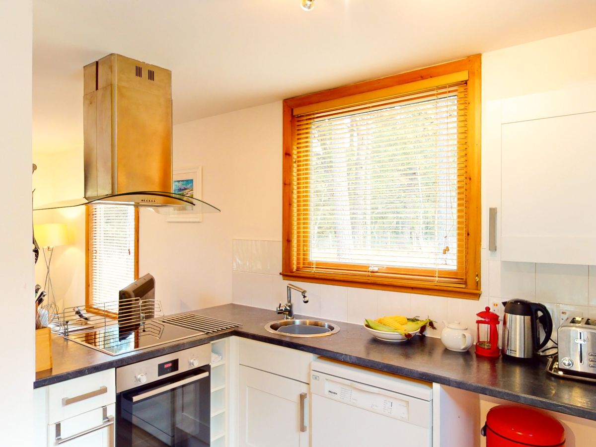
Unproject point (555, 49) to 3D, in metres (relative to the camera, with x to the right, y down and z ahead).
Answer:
(1.22, -0.82, 1.87)

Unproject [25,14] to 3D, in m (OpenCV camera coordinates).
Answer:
(-0.96, -0.74, 1.40)

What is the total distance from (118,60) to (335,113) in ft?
4.29

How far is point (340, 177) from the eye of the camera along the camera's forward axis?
8.50 ft

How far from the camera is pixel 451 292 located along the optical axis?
2.12 m

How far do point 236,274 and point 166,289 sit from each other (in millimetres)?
958

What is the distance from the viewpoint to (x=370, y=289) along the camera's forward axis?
2.41m

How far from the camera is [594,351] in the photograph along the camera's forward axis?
1525 mm

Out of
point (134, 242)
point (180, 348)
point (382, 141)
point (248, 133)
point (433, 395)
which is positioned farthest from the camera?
point (134, 242)

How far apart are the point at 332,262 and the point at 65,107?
2.37 metres

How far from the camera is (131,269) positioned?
4.06 meters

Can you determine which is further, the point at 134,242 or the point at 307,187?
the point at 134,242

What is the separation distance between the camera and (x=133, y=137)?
2072mm

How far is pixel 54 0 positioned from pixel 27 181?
0.77 meters

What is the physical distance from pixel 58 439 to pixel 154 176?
4.14 feet

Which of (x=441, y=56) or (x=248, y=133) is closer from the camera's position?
(x=441, y=56)

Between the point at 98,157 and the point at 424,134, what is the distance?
5.83ft

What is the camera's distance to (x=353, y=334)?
2230mm

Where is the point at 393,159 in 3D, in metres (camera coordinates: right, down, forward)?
(0.57, -0.38, 2.36)

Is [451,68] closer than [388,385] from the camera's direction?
No

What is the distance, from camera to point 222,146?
324 cm

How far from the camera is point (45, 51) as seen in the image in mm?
2058

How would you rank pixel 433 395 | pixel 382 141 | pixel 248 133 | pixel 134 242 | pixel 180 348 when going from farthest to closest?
pixel 134 242, pixel 248 133, pixel 382 141, pixel 180 348, pixel 433 395
